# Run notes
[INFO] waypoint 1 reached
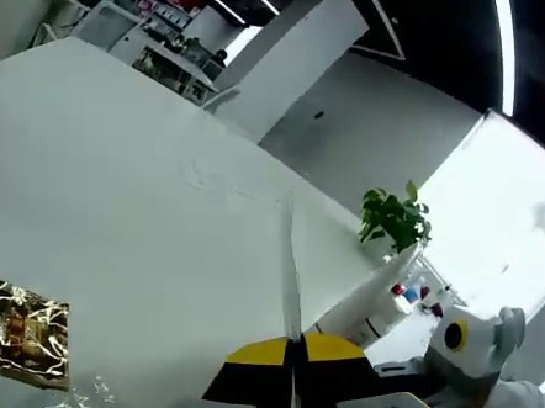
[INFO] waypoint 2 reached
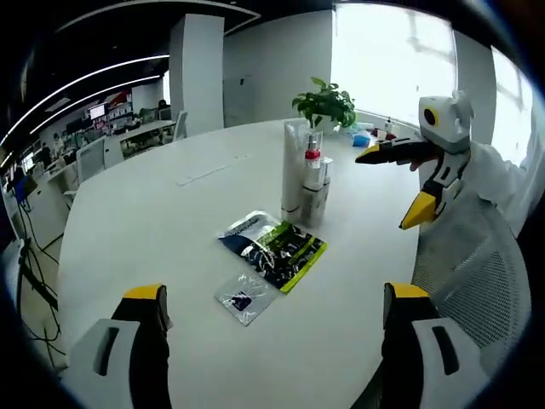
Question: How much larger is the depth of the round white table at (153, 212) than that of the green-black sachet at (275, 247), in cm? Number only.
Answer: 6.8

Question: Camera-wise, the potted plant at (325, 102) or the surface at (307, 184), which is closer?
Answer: surface at (307, 184)

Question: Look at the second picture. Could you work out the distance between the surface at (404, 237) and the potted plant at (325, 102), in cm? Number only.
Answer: 84.7

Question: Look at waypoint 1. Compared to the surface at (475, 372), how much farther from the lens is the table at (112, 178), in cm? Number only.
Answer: 15.5

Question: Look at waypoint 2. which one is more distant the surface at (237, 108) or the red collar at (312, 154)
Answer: surface at (237, 108)

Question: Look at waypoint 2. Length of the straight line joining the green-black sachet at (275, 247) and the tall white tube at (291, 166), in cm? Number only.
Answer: 13.1

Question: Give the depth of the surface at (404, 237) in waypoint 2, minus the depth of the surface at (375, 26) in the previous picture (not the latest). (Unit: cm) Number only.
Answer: -235.2

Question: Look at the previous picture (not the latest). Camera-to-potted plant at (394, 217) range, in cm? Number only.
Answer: 98.1

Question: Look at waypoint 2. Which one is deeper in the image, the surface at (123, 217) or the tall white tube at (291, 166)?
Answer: surface at (123, 217)

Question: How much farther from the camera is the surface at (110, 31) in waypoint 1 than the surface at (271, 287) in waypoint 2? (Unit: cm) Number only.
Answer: 88.1

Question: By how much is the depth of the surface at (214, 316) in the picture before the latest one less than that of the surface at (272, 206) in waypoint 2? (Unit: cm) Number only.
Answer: 15.2

